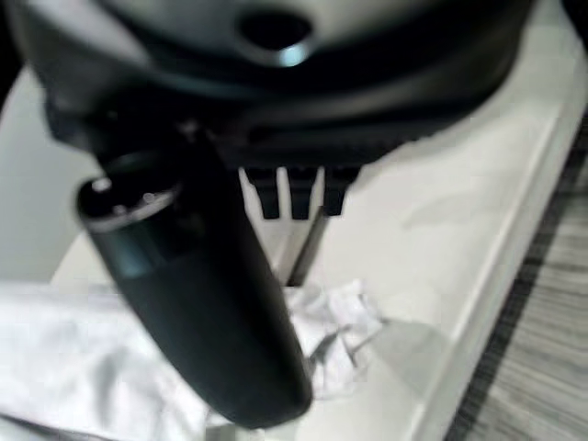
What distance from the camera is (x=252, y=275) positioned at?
0.225 feet

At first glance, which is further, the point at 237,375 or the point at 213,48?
the point at 237,375

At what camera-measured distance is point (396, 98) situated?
0.162 ft

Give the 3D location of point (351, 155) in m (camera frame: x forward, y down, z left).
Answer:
(0.076, -0.020, -0.016)

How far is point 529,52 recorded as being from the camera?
0.338m

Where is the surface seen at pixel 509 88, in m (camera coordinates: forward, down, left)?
(0.330, -0.169, -0.258)

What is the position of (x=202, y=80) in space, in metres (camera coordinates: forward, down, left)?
(0.045, -0.024, 0.015)

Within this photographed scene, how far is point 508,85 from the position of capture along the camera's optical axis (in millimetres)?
332

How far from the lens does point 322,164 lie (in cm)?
7.9

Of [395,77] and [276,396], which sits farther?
[276,396]

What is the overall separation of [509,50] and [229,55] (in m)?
0.051

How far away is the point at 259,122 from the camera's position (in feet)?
0.173

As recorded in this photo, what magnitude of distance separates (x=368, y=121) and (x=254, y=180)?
74mm

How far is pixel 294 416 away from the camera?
3.75 inches

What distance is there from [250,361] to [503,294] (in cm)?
31.7

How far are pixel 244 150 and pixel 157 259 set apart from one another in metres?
0.031

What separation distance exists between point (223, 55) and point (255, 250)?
0.139ft

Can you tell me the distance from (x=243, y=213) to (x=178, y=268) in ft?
0.066

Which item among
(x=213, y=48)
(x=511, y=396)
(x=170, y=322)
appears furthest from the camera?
(x=511, y=396)

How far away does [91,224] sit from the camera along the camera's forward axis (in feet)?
0.169

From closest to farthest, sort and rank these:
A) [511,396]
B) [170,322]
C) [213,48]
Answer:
[213,48], [170,322], [511,396]

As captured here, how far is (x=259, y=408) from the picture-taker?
85 mm

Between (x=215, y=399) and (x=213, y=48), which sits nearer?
(x=213, y=48)
